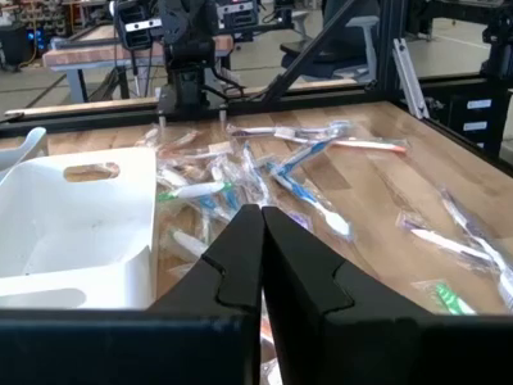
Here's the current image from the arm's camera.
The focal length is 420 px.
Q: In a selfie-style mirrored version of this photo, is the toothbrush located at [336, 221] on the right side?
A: No
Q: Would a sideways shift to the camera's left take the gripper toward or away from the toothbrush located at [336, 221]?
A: Away from
